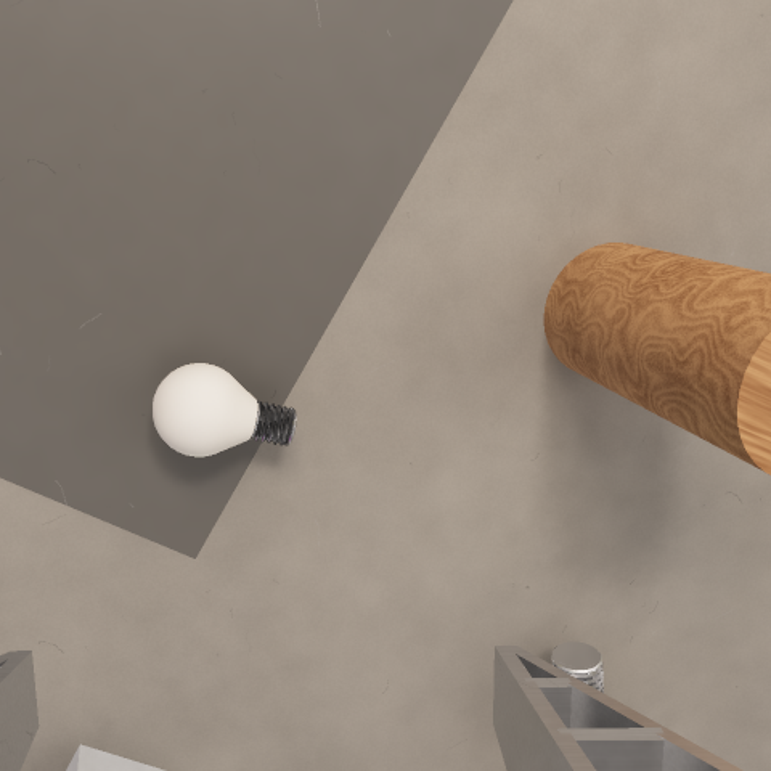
**Question:** How much should the claw move across and up or down to aim at the bulb at (216, 413)? [cm] Round it. Digits only. Use signs: + is right and up.
**Answer:** -2, +3

**Question:** How much should the claw move across and up or down to aim at the cylinder? [cm] Round it. Digits only. Use signs: + is right and up.
**Answer:** +10, +5

**Question:** How much should the claw move across and up or down to aim at point (713, 214)? [cm] Round it. Digits only. Use signs: + is right and up.
**Answer:** +14, +8

